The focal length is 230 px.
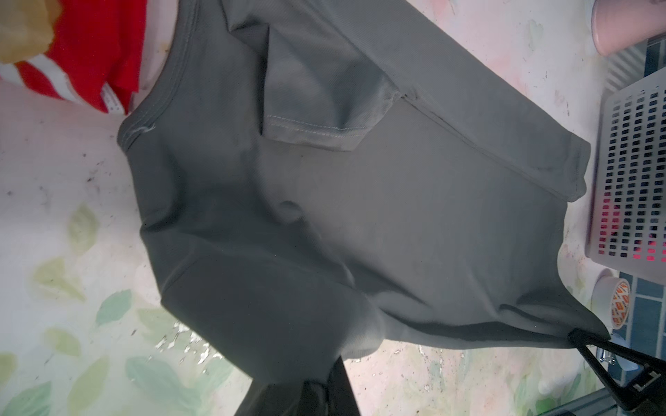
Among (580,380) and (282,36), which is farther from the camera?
(580,380)

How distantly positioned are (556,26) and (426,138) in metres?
0.314

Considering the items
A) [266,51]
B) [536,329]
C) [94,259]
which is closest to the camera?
[94,259]

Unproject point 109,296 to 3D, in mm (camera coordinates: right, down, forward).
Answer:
(-151, 46, 163)

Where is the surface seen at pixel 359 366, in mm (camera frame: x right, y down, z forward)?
(38, 141, 250)

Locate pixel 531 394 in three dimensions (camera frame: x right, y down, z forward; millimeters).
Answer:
(354, 267, 394)

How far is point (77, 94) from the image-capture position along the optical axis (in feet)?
0.446

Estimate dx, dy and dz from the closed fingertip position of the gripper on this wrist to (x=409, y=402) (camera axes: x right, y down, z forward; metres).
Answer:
(0.105, 0.149, 0.188)

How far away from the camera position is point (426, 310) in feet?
0.926

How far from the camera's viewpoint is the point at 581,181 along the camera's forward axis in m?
0.377

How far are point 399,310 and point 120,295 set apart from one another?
255 mm

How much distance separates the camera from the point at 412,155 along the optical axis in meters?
0.260

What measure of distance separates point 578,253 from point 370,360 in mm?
459

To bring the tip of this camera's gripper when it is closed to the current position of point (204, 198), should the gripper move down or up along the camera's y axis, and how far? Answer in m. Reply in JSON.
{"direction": "up", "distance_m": 0.071}

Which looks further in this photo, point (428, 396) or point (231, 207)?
point (428, 396)

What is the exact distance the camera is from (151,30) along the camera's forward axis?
16.4 cm

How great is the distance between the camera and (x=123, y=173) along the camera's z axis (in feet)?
0.531

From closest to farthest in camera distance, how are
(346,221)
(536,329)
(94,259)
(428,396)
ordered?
(94,259) < (346,221) < (428,396) < (536,329)

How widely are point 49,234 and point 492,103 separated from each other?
455 mm

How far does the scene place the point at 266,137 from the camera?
0.194 metres

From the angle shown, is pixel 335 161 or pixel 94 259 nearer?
pixel 94 259

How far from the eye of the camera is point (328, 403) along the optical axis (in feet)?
0.227

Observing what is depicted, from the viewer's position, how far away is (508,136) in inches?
12.63

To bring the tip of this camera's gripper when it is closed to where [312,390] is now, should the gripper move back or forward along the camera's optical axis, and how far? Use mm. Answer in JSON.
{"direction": "back", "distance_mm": 23}

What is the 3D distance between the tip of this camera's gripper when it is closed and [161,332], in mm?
150

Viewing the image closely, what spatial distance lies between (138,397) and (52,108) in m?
0.195

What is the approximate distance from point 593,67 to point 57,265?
0.744 m
